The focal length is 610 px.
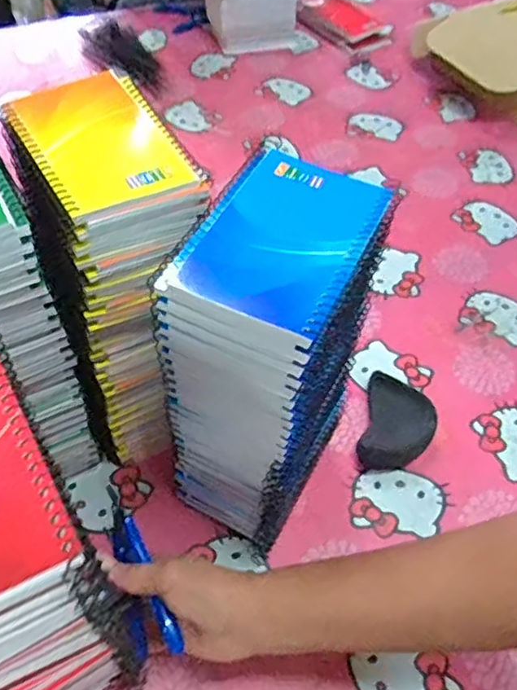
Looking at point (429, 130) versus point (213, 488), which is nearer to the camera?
point (213, 488)

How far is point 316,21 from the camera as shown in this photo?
1103 mm

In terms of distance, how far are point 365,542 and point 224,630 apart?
0.629ft

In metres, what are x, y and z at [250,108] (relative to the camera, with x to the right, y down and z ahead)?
(-0.014, -0.360, 0.960)

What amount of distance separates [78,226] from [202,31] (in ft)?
2.865

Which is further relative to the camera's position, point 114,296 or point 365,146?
point 365,146

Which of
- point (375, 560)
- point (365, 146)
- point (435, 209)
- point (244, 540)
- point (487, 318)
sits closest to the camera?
point (375, 560)

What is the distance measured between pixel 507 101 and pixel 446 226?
0.262m

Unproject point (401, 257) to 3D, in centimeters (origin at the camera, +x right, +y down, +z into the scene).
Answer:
(17.3, -10.5, 76.2)

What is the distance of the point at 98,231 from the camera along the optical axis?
1.239ft

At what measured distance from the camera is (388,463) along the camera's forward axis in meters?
0.574

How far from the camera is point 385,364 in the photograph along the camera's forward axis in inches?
25.80

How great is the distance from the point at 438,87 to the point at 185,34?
434 millimetres

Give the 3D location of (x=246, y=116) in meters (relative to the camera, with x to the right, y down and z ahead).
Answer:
(-0.020, -0.343, 0.944)

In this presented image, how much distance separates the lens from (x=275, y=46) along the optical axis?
3.548ft

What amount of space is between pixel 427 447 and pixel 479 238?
32.5 centimetres

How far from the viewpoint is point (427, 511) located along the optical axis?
0.556 m

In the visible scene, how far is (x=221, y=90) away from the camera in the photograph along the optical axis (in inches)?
38.79

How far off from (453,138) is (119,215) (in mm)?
694

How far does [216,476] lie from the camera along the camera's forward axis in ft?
1.547

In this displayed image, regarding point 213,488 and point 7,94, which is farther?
point 7,94

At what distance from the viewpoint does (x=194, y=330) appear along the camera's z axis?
33.3 cm

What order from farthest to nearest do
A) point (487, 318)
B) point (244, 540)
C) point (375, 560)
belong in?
point (487, 318), point (244, 540), point (375, 560)
